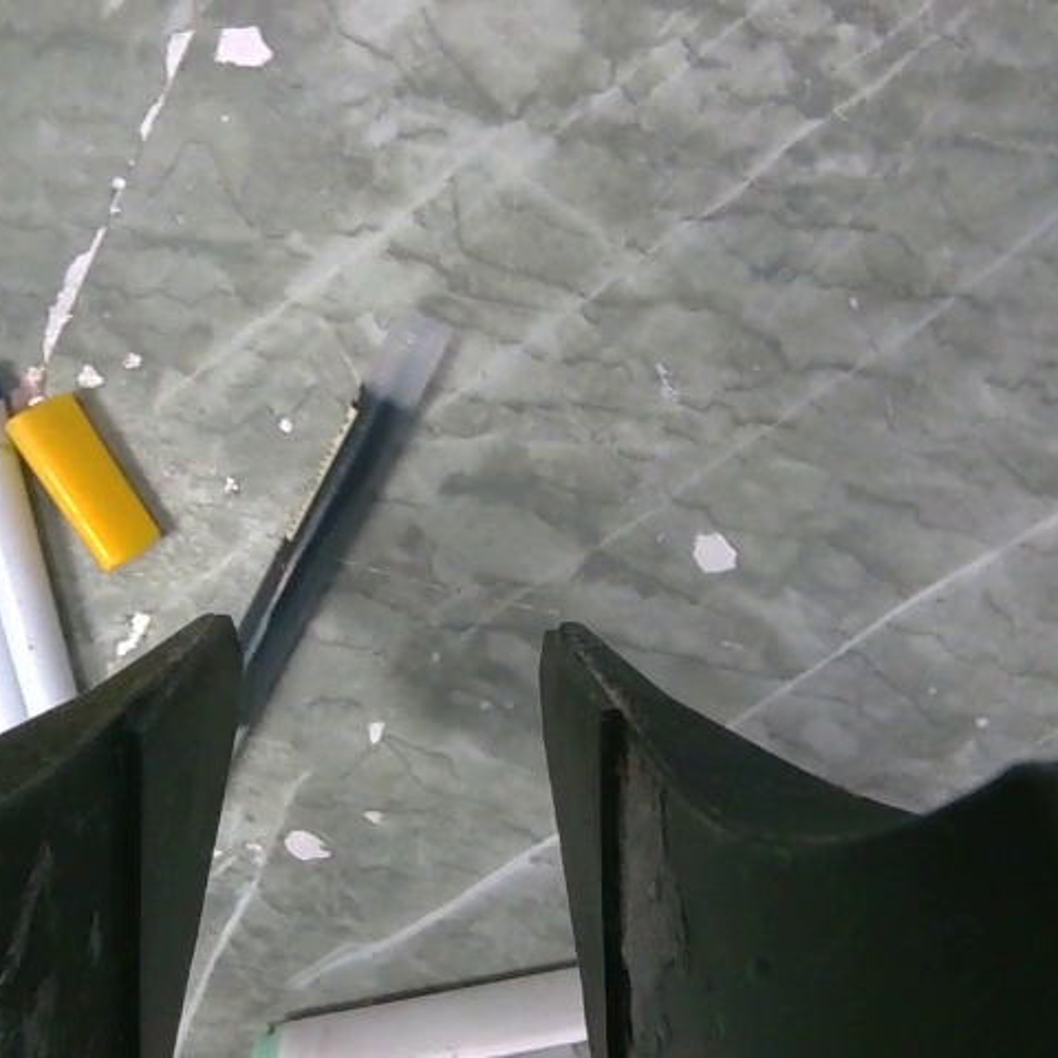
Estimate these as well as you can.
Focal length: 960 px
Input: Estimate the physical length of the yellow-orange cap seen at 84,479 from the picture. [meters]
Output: Around 0.031 meters long.
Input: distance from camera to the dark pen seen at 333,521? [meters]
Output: About 0.167 meters from the camera.
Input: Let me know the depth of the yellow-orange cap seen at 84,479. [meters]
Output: 0.163 meters, roughly.
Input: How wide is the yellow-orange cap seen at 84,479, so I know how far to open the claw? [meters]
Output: Probably around 0.013 meters.
